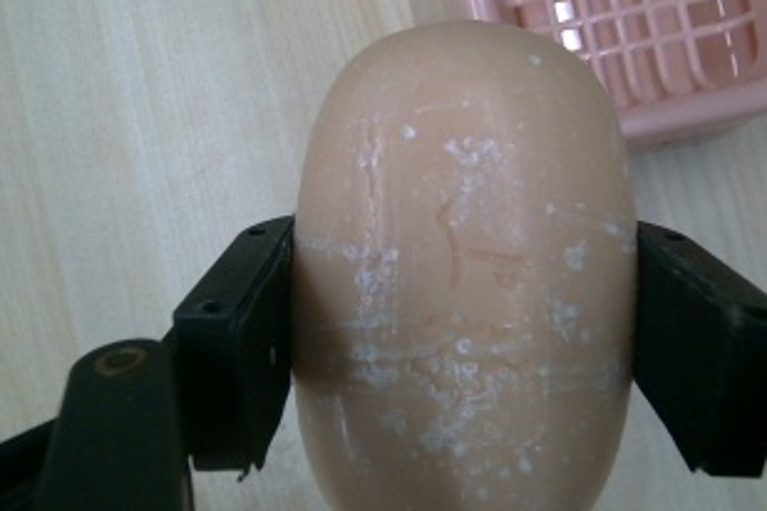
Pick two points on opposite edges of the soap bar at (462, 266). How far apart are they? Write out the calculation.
Real size ≈ 5.1 cm
Edge pixels: (294, 266), (634, 266)
Size in pixels = 634 - 294 = 340 px
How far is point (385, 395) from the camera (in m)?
0.07
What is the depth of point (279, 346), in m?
0.08
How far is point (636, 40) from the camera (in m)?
0.15
